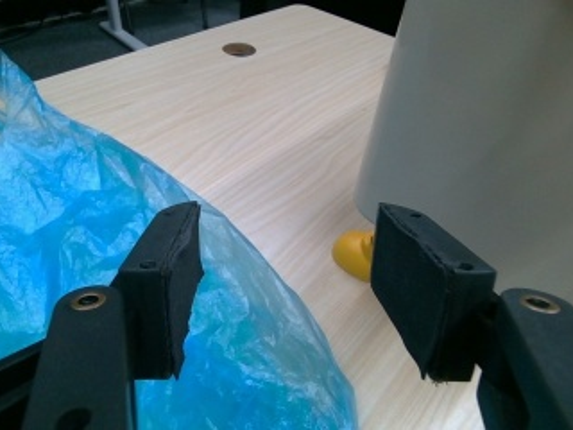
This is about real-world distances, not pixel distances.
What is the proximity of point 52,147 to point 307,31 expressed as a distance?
0.47 m

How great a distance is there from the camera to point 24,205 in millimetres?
290

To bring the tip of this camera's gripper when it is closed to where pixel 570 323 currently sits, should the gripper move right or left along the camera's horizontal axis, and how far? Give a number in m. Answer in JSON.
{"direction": "right", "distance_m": 0.045}

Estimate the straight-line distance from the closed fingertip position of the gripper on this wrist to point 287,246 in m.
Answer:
0.20

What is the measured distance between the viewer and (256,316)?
0.25 meters

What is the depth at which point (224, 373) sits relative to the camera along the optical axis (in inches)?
8.84

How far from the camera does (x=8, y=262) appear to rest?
256 mm

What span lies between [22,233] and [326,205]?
24.8 centimetres

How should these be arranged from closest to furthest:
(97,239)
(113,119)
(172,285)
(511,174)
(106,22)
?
(172,285) → (511,174) → (97,239) → (113,119) → (106,22)

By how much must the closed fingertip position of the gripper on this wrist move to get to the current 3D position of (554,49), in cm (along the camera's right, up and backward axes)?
(9.0, 6.3, -2.6)

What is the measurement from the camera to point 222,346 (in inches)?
9.32

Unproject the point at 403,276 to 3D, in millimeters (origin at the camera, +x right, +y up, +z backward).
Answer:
(27, -14, -91)

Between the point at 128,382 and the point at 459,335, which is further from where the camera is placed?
the point at 459,335

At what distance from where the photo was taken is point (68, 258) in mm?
262

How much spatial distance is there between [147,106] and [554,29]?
38.7 centimetres

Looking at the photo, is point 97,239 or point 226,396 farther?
point 97,239

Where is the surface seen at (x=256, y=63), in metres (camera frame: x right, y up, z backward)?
(-0.042, 0.212, -0.541)

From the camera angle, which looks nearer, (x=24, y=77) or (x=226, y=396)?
(x=226, y=396)

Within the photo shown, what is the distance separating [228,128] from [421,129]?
0.27 meters

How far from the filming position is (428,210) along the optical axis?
20.5 centimetres

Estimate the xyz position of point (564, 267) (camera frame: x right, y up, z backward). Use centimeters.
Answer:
(13.1, -2.5, -19.4)

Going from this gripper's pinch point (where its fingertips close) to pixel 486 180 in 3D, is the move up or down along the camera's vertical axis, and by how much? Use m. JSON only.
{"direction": "up", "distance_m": 0.022}

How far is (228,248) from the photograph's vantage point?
10.85 inches

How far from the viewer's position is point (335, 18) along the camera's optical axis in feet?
2.32

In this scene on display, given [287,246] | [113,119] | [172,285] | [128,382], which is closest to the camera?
[128,382]

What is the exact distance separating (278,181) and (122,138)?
166 millimetres
